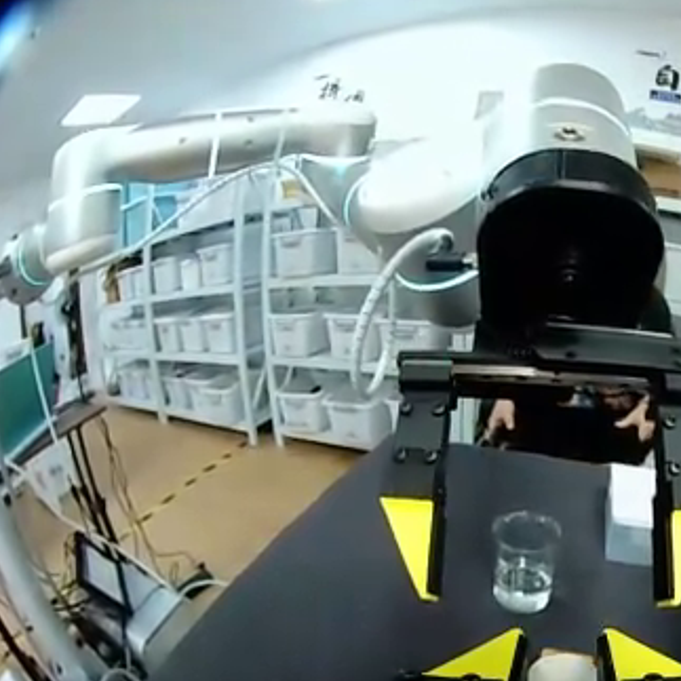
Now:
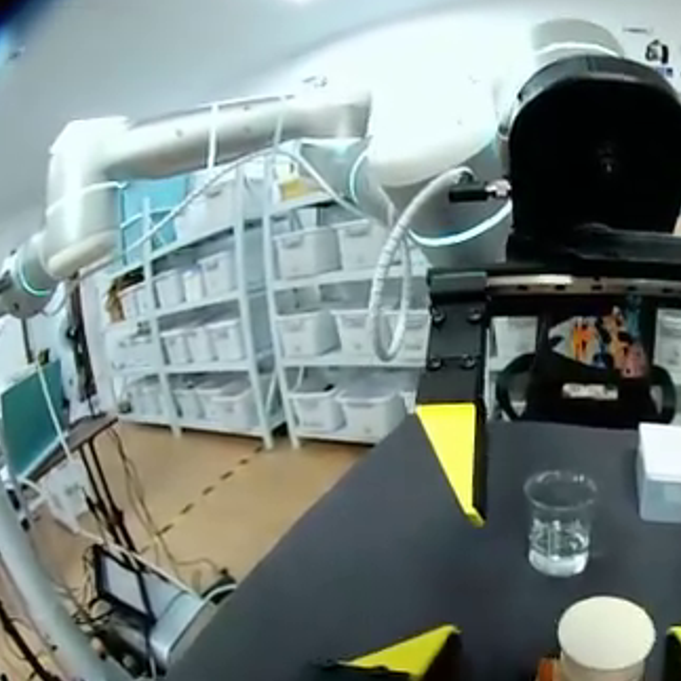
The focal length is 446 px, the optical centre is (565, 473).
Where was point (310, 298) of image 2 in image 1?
[304, 298]
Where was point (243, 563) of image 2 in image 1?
[221, 560]
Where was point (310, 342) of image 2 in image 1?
[301, 343]
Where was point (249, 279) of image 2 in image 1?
[246, 274]
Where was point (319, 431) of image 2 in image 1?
[303, 431]
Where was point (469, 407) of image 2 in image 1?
[426, 504]
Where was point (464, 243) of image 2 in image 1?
[447, 291]
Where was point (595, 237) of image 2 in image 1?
[558, 332]
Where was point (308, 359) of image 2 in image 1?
[298, 359]
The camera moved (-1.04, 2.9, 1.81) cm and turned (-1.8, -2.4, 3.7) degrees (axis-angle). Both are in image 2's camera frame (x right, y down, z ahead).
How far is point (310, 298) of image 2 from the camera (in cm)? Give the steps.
Same point in image 1: (304, 298)
Lens distortion: too large to triangulate
Depth by eye ≈ 227.0 cm
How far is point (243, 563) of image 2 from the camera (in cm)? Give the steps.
Same point in image 1: (221, 560)
Lens distortion: too large to triangulate
Depth by eye ≈ 139.7 cm
